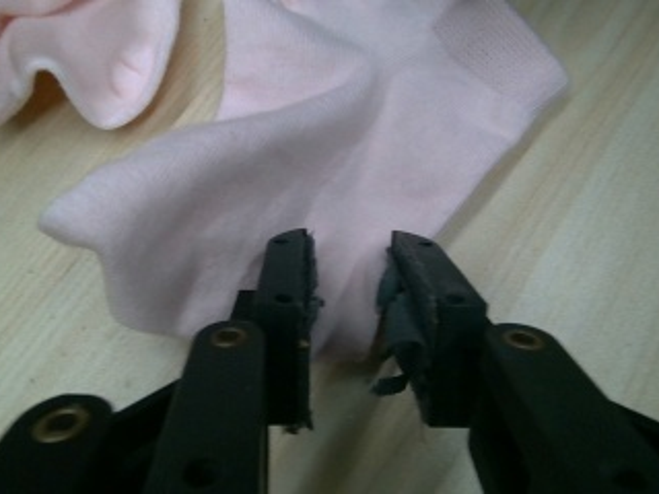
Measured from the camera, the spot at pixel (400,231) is 100 millimeters away.
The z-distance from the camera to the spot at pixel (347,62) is 109 millimeters.
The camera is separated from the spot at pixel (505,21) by 118 millimeters.
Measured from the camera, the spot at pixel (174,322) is 87 millimeters away.
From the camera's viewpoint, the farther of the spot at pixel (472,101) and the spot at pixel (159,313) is the spot at pixel (472,101).
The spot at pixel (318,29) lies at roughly 116 millimeters from the camera.
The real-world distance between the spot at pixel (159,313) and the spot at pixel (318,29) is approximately 82 millimeters.
